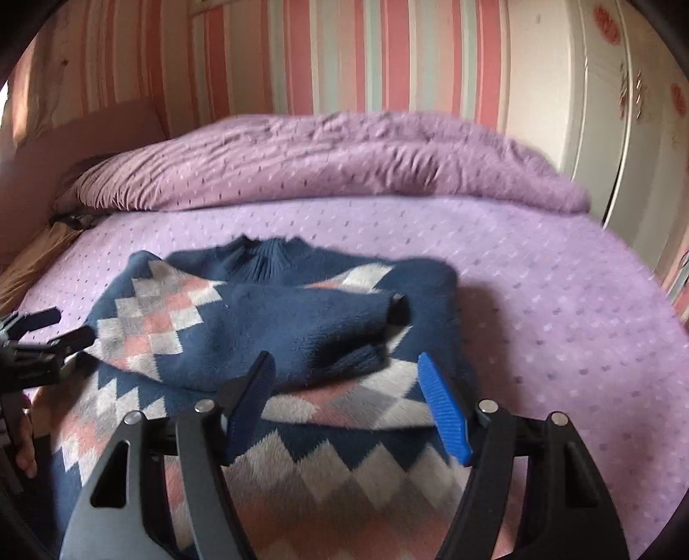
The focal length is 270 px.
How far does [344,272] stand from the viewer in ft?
1.09

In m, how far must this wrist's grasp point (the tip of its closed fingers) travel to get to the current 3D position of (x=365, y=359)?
0.10

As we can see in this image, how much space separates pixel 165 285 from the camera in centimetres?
31.3

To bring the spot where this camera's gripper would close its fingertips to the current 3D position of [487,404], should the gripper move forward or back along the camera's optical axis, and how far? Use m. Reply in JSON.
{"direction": "back", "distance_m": 0.055}

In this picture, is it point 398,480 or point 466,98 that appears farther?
point 466,98

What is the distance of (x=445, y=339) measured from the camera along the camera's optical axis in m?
0.22

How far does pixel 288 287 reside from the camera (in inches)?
12.76

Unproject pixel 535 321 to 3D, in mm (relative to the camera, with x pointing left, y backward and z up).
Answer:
(-251, -281, -50)

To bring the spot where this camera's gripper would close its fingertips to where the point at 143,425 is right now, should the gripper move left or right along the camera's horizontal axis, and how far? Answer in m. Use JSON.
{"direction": "left", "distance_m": 0.065}

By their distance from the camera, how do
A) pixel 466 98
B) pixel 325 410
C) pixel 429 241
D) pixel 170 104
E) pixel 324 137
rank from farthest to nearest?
pixel 170 104 → pixel 466 98 → pixel 324 137 → pixel 429 241 → pixel 325 410

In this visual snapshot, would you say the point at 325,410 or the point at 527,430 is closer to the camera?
the point at 527,430

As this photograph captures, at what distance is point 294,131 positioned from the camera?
0.65m

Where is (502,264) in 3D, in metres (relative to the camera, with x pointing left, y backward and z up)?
(-0.253, -0.372, 0.030)

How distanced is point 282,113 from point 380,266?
1437mm

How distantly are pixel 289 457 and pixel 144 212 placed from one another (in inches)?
32.56

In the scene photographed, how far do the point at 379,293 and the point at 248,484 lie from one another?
0.718 ft

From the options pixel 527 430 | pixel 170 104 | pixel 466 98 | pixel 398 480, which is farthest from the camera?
pixel 170 104

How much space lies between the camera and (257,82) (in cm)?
115.7

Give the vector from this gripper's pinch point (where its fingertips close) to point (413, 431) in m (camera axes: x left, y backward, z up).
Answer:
(-0.056, -0.063, -0.087)

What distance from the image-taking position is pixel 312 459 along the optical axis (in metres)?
0.18

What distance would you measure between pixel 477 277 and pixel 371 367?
23.0 cm

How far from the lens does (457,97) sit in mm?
1105

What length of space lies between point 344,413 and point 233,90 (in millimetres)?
1743

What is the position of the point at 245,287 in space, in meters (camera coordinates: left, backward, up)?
(0.125, -0.318, -0.006)

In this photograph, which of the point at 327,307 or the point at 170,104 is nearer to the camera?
the point at 327,307

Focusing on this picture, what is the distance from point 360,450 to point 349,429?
0.070ft

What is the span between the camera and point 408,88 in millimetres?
1125
